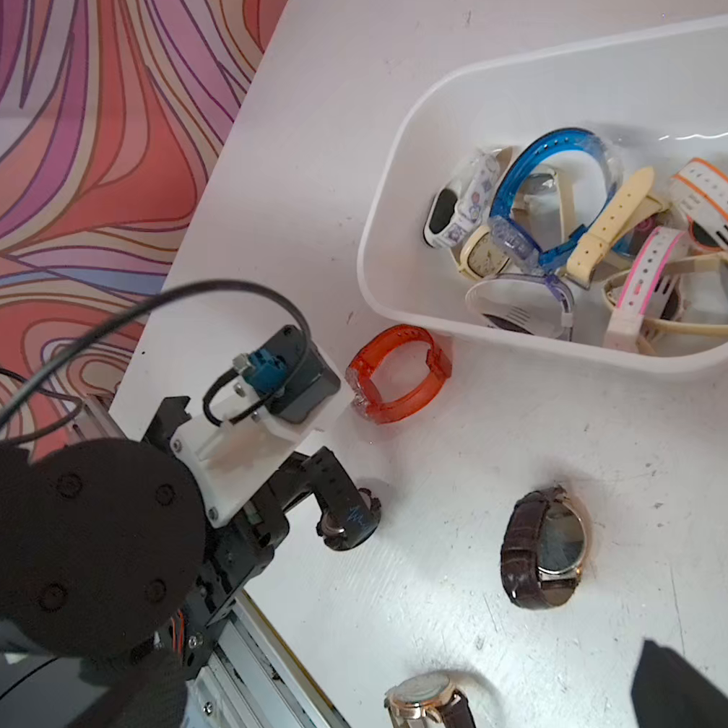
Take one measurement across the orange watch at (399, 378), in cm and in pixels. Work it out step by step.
True size ≈ 6.6 cm
Edge pixels: (371, 341), (422, 408)
Apparent size = √((422 - 371)² + (408 - 341)²) = 84 px
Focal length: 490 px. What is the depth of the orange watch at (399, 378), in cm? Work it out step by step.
Distance from the camera = focal length × true size / apparent size = 490 × 6.6 / 84 = 38.5 cm
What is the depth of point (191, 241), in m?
0.593
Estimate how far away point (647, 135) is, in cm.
30.6
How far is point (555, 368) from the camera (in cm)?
31.1
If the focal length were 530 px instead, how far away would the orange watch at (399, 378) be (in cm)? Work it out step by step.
Distance from the camera = focal length × true size / apparent size = 530 × 6.6 / 84 = 41.6 cm
